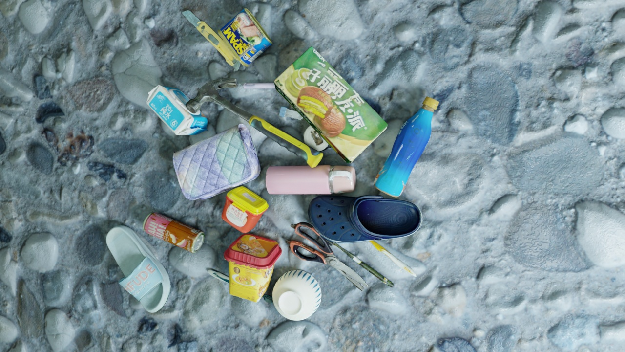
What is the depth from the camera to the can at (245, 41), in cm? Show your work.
Opposite edges: (232, 18), (259, 55)
Real size parallel to the image plane ≈ 10.4 cm
Size in pixels = sqrt((259 - 232)^2 + (55 - 18)^2) = 46 px
Focal length ≈ 450 px
Depth = focal length * real size / size in pixels = 450 * 10.4 / 46 = 101.7 cm
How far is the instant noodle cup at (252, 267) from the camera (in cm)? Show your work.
Opposite edges: (259, 236), (235, 296)
Real size parallel to the image plane ≈ 15.2 cm
Size in pixels = sqrt((259 - 235)^2 + (296 - 236)^2) = 65 px
Depth = focal length * real size / size in pixels = 450 * 15.2 / 65 = 105.2 cm
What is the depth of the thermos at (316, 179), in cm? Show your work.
Opposite edges: (265, 179), (355, 179)
Real size parallel to the image plane ≈ 20.2 cm
Size in pixels = 355 - 265 = 90 px
Depth = focal length * real size / size in pixels = 450 * 20.2 / 90 = 101.0 cm
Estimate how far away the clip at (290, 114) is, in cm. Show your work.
Opposite edges: (279, 113), (302, 117)
Real size parallel to the image plane ≈ 5.5 cm
Size in pixels = sqrt((302 - 279)^2 + (117 - 113)^2) = 23 px
Depth = focal length * real size / size in pixels = 450 * 5.5 / 23 = 107.6 cm
